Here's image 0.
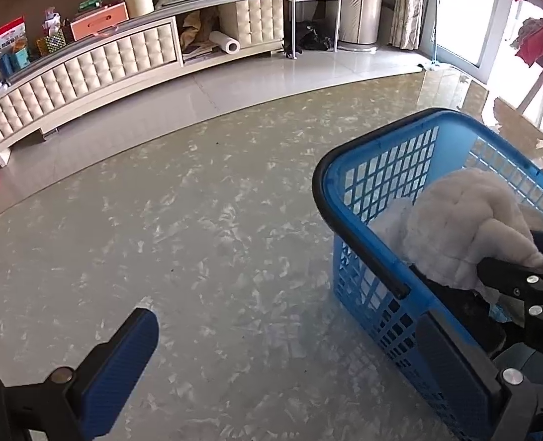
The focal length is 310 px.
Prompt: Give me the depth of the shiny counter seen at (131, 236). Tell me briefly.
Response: 309 millimeters, roughly.

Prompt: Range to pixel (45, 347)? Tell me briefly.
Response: The camera is 226 millimeters from pixel (45, 347).

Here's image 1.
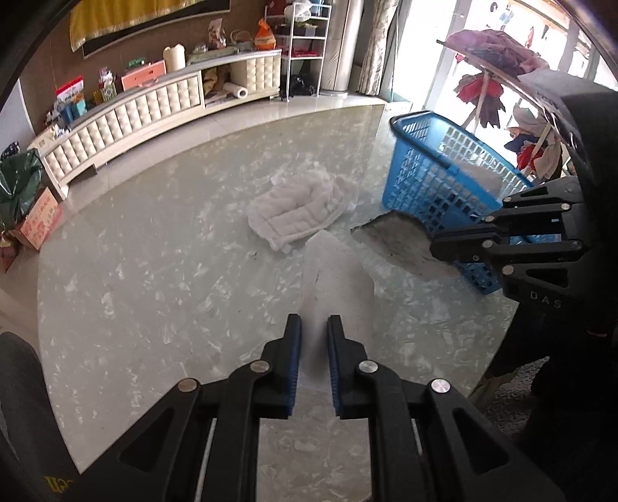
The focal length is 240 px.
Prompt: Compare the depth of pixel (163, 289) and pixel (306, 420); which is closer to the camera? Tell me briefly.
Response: That's pixel (306, 420).

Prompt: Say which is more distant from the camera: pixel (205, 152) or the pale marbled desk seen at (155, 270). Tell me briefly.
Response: Pixel (205, 152), I'd say.

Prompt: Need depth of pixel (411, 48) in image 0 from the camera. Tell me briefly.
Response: I'd say 1641 millimeters.

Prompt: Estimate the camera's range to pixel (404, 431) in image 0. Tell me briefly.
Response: About 179 millimeters.

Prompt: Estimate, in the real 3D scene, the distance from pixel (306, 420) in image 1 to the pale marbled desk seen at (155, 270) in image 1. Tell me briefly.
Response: Looks like 238 millimeters.

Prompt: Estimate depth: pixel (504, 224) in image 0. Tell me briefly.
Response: Its depth is about 137 millimeters.

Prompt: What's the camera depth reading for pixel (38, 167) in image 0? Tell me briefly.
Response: 1054 millimeters, roughly.

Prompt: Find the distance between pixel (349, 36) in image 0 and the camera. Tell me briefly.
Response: I'd estimate 1570 millimeters.

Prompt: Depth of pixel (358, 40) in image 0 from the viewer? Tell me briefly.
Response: About 1585 millimeters.

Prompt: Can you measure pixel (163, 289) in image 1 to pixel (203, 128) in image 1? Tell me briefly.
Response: Looks like 1321 millimeters.

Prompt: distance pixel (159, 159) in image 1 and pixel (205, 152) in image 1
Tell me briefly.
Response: About 936 millimeters, straight-line.

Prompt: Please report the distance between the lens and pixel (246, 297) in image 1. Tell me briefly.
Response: It's about 242 millimeters away.

